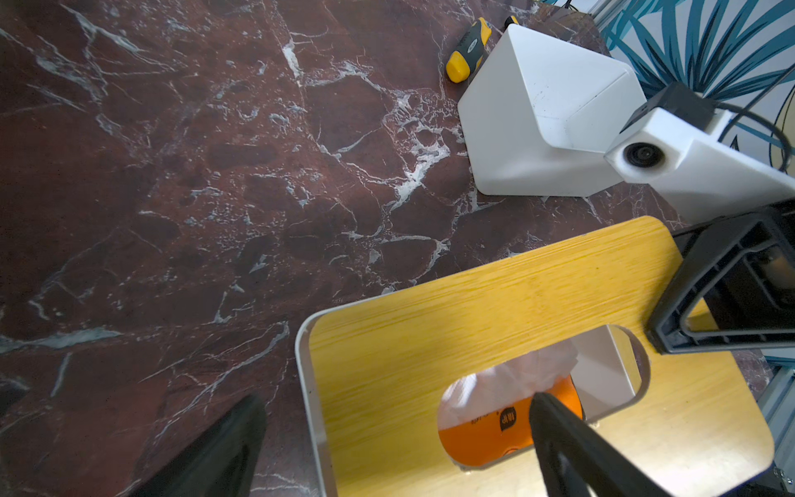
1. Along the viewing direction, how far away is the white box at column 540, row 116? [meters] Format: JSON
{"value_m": 0.403}
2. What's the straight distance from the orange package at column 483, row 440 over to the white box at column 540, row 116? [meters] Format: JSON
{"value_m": 0.406}
